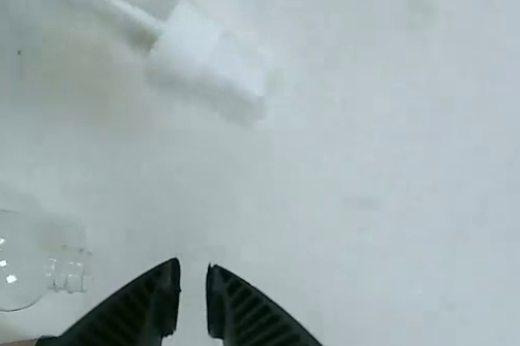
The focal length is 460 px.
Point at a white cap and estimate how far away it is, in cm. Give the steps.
Location: (197, 57)
Opposite edges: (160, 35), (267, 93)
Size in the image = √((267 − 160)² + (93 − 35)²) = 122 px
True size ≈ 4.4 cm
Distance = focal length × true size / size in the image = 460 × 4.4 / 122 = 16.6 cm
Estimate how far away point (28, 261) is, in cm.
22.5
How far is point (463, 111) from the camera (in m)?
0.17
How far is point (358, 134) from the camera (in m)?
0.18
